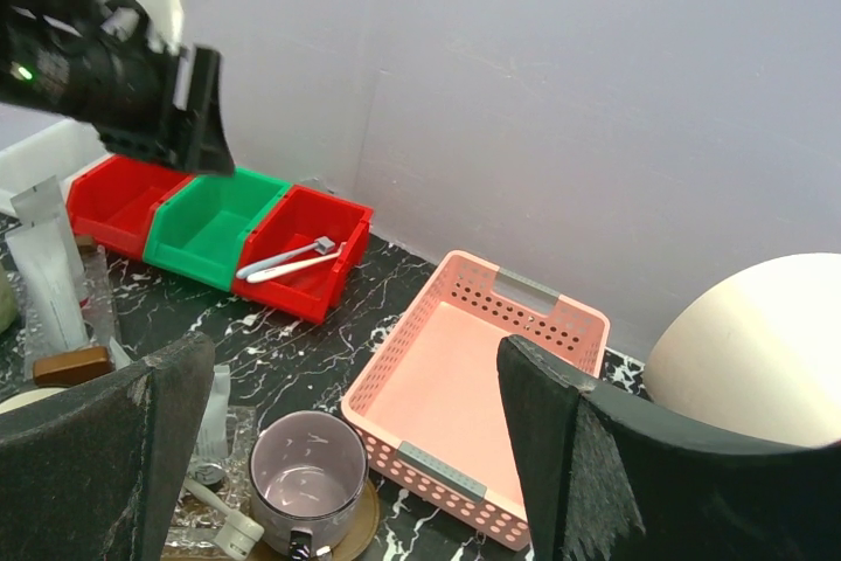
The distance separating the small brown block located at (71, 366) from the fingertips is 39.7 cm.
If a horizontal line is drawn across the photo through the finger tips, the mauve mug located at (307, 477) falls below it.
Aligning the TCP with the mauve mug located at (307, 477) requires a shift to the left.
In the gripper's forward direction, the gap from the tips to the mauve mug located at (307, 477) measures 7.4 cm.
